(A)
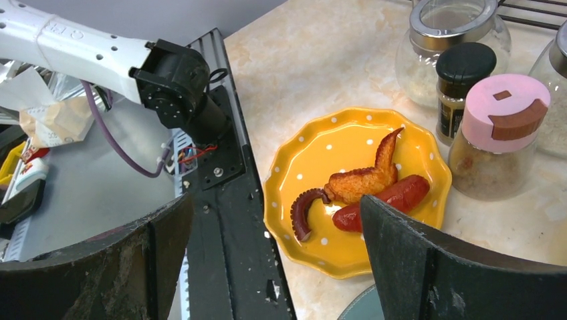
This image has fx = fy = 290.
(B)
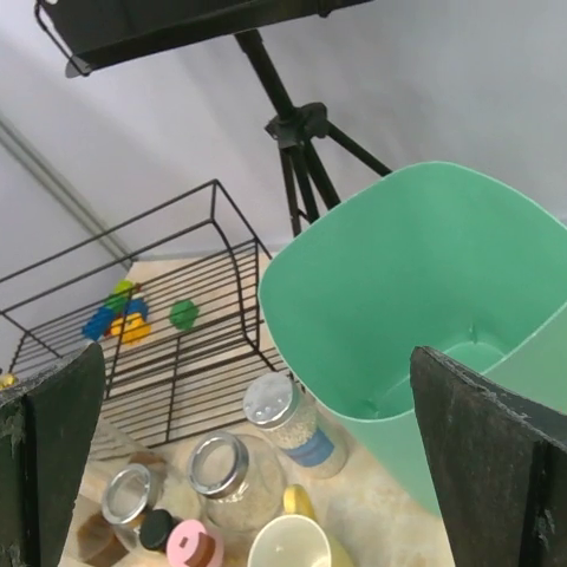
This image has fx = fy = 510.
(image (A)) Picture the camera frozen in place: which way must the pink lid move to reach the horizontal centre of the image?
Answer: left
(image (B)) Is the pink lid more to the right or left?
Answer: left
